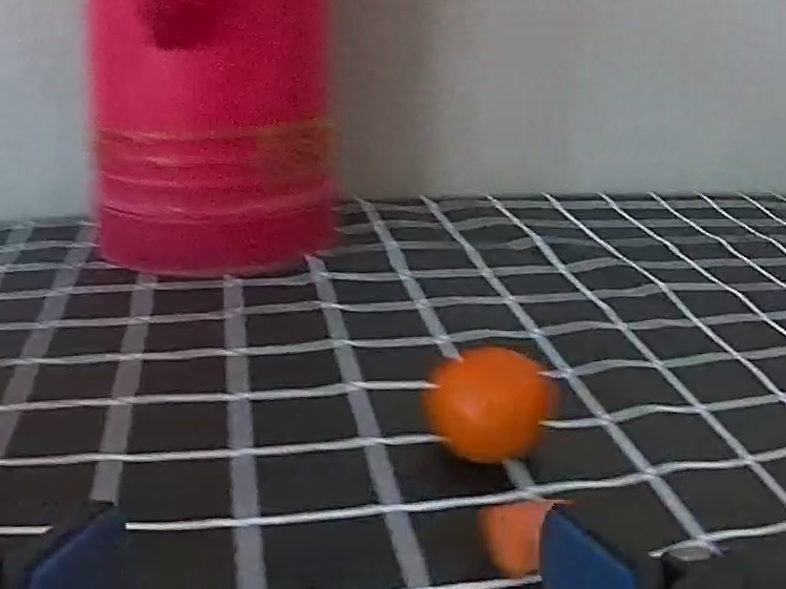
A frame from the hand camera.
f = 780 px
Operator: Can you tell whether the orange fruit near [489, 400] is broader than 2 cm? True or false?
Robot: true
